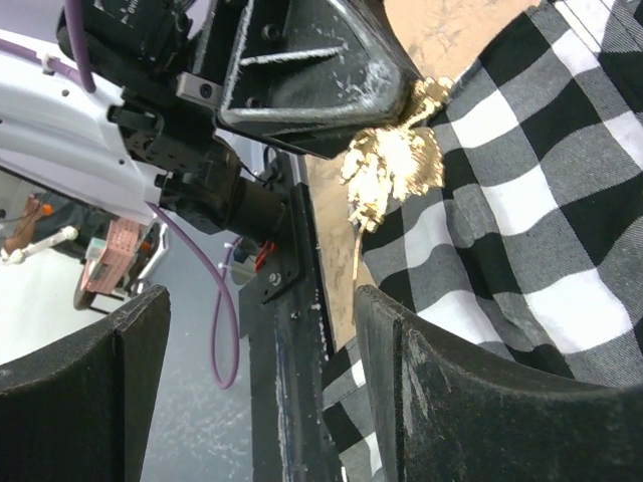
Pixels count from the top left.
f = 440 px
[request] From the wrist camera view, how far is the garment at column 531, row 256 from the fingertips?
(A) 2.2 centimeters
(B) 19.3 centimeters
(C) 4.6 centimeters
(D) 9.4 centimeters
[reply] (B)
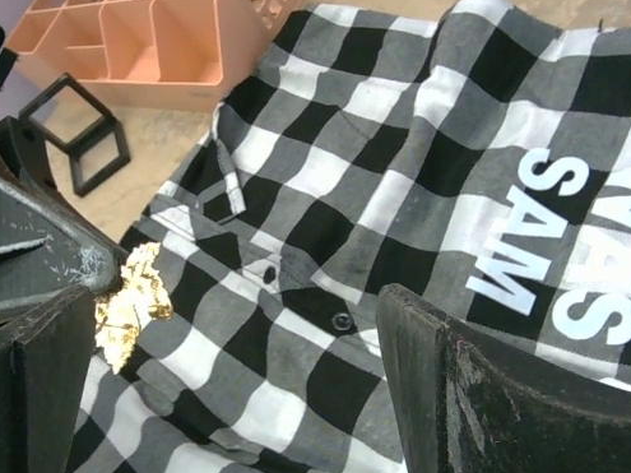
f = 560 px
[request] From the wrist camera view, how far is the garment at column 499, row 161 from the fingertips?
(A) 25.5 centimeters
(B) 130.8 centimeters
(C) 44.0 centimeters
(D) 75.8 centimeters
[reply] (A)
